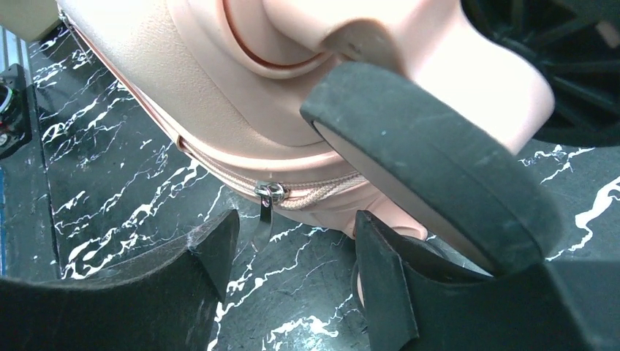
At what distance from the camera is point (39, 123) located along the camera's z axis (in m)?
0.443

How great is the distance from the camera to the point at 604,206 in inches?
7.77

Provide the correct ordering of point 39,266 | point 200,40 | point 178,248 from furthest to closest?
point 39,266 > point 178,248 > point 200,40

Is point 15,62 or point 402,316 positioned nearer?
point 402,316

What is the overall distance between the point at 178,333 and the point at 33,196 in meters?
0.425

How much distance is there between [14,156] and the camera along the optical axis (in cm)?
42.5

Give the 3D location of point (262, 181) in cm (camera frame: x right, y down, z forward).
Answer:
(-2.0, 0.1, 13.2)

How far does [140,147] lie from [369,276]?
12.91 inches

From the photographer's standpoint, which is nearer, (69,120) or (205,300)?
(205,300)

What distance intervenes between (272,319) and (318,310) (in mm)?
36

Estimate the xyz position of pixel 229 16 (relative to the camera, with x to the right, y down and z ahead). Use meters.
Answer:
(-0.017, -0.033, 0.064)

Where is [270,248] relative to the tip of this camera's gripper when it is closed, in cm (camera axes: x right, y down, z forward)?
(-2.4, 3.8, 10.7)

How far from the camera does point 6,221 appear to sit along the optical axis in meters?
0.374

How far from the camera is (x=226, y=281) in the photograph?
0.124 m

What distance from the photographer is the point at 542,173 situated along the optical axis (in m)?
0.216

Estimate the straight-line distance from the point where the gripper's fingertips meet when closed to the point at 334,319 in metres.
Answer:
0.110

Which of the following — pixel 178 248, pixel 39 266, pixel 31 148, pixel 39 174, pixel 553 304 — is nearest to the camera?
pixel 553 304

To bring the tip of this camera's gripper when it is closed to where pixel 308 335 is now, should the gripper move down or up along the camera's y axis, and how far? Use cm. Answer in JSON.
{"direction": "down", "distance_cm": 9.2}

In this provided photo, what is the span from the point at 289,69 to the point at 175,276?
5.8 centimetres

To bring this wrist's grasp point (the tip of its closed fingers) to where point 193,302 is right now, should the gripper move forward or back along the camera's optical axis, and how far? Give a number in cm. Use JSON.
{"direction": "back", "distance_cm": 6.0}

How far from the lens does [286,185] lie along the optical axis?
132 millimetres

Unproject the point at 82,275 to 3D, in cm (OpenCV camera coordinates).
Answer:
(-22.0, 9.3, 30.3)

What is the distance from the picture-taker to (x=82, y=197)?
349 millimetres

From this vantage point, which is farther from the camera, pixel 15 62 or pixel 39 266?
pixel 15 62

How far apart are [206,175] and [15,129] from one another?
1.132 ft

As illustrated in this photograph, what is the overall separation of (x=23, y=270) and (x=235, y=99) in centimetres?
39.2

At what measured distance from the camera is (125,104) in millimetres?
392
